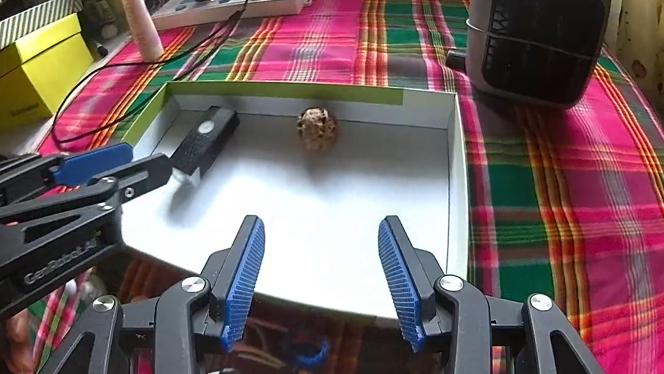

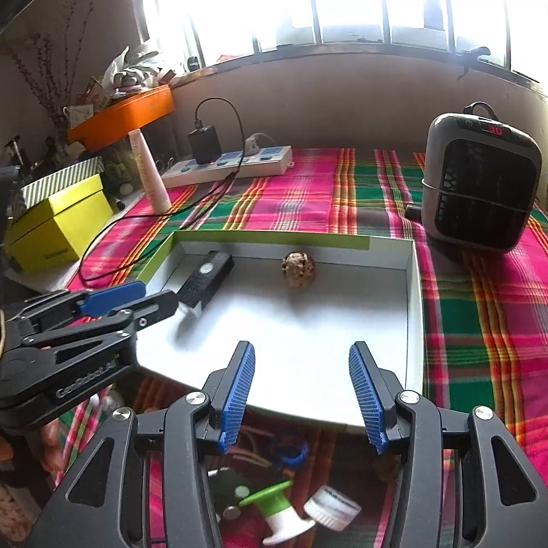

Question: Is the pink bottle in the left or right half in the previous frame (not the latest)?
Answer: left

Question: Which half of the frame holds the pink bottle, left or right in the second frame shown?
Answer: left

